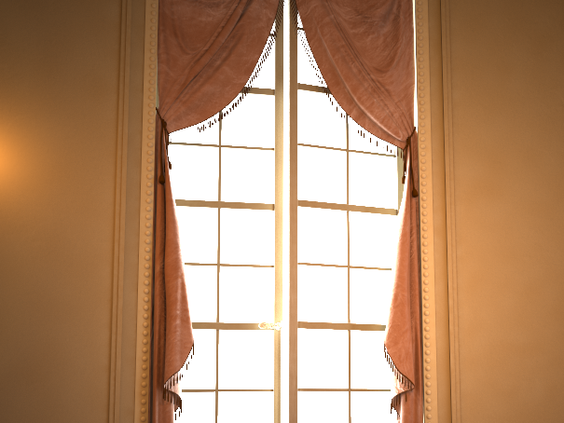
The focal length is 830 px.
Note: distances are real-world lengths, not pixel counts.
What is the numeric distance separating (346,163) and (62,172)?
1.42 metres

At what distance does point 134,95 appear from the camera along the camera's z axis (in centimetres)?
406

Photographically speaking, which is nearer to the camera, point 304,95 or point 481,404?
point 481,404

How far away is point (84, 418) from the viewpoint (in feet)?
11.9

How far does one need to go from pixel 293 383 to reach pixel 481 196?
1328 millimetres

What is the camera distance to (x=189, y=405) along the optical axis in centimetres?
401

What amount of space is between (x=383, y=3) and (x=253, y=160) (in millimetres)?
1047

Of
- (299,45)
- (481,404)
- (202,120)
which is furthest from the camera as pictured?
(299,45)

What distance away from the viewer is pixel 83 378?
366cm

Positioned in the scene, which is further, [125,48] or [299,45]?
[299,45]

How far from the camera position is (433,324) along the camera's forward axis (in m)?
3.99

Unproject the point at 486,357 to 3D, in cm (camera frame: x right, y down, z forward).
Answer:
(99, 71, 392)

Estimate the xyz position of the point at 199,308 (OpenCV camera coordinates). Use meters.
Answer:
(-0.41, 0.49, 4.14)

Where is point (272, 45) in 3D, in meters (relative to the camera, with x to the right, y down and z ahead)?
(-0.04, -0.84, 4.33)

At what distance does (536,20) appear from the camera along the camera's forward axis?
429 cm

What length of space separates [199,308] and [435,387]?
1234 millimetres

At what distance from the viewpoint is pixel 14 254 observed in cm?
366

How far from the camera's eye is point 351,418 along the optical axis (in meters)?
4.05

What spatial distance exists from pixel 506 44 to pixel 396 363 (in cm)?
175

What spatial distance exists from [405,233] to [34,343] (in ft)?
5.84

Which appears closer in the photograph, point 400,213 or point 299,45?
point 400,213

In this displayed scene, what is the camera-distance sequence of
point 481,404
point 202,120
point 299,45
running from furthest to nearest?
point 299,45 > point 202,120 > point 481,404

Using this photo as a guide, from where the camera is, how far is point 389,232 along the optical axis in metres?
4.35
